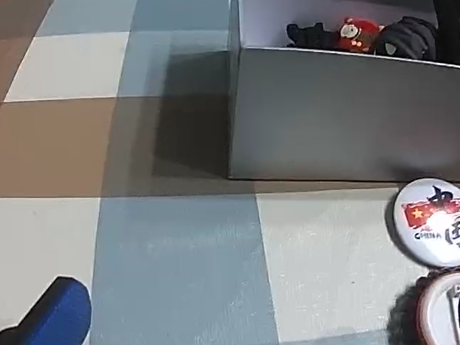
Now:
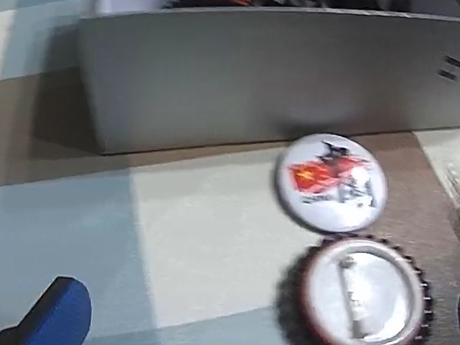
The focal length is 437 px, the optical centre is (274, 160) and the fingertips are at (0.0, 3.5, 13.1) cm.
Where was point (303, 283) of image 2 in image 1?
[418, 309]
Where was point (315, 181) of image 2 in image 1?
[425, 219]
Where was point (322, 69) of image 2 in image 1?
[438, 118]
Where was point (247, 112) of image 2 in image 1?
[365, 152]
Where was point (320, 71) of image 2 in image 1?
[437, 120]
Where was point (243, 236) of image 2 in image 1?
[358, 265]
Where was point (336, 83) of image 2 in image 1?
[442, 133]
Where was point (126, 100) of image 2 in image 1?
[264, 129]
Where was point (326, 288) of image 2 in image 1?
[437, 315]
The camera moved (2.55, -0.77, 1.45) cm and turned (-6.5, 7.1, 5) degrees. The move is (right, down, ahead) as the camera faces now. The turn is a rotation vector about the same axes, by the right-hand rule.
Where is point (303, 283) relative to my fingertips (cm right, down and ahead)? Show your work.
Same point in image 1: (418, 309)
Lens distortion: too large to triangulate
Estimated depth ≈ 13.2 cm
Right of the camera = (x − centre x) × depth / focal length = (303 − 274) × 13.2 / 437 = 0.9 cm
Down from the camera = (y − centre y) × depth / focal length = (283 − 160) × 13.2 / 437 = 3.7 cm
Offset = (right, down, depth) − fingertips = (0.9, 3.7, 13.2) − (0.0, 3.5, 13.1) = (0.9, 0.2, 0.1) cm
Between the fingers? yes
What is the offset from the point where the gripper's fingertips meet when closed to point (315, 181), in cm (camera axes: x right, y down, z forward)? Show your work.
Same point in image 1: (425, 219)
Lens distortion: too large to triangulate
Estimated depth ≈ 16.3 cm
Right of the camera = (x − centre x) × depth / focal length = (315 − 274) × 16.3 / 437 = 1.5 cm
Down from the camera = (y − centre y) × depth / focal length = (181 − 160) × 16.3 / 437 = 0.8 cm
Offset = (right, down, depth) − fingertips = (1.5, 0.8, 16.3) − (0.0, 3.5, 13.1) = (1.5, -2.7, 3.2) cm
Between the fingers? no
